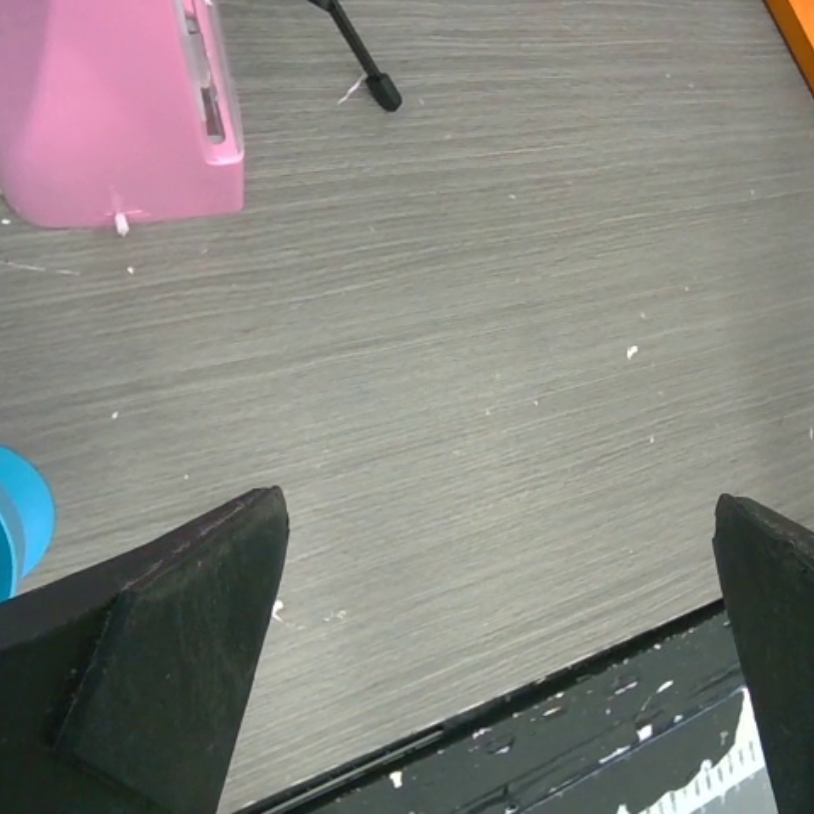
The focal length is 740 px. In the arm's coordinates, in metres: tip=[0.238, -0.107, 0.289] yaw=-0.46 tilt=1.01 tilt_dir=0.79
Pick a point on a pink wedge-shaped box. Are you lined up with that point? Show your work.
Pink wedge-shaped box: at (99, 75)
Where the gripper would land if it went straight down: (272, 470)
Gap right in the image: about -0.080 m
Gap up in the image: about 0.133 m
Image right, in the arm's axes = (cos(yaw), sin(yaw)) = (cos(-0.46), sin(-0.46)) = (0.896, -0.444)
Image up, in the arm's axes = (-sin(yaw), cos(yaw)) = (0.444, 0.896)
Move = gap right * image right + gap up * image up = -0.080 * (0.896, -0.444) + 0.133 * (0.444, 0.896) = (-0.013, 0.155) m
Goal = tip + move = (0.238, -0.107) + (-0.013, 0.155) = (0.225, 0.048) m
Distance to move = sqrt((-0.013)^2 + 0.155^2) = 0.156 m
Lined up (within 0.02 m)? 0.156 >= 0.02, so no
